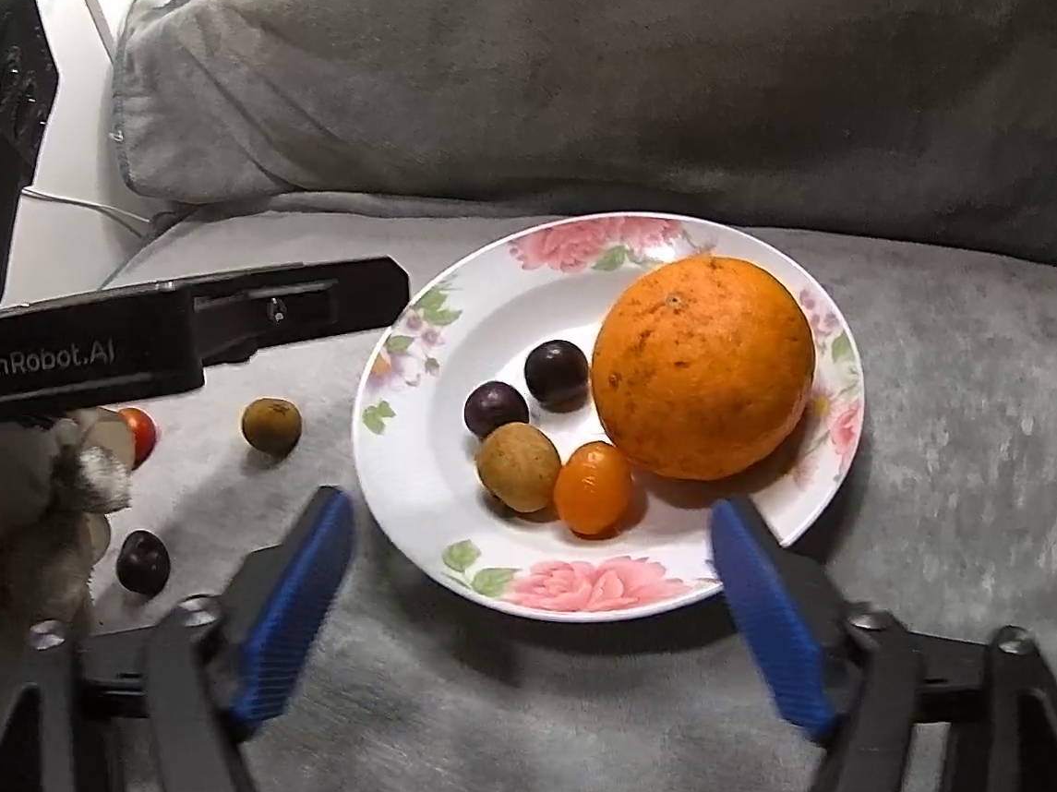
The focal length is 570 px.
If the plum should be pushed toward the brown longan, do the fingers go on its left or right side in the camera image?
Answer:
left
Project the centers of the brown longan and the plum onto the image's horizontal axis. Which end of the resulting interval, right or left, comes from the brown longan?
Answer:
right
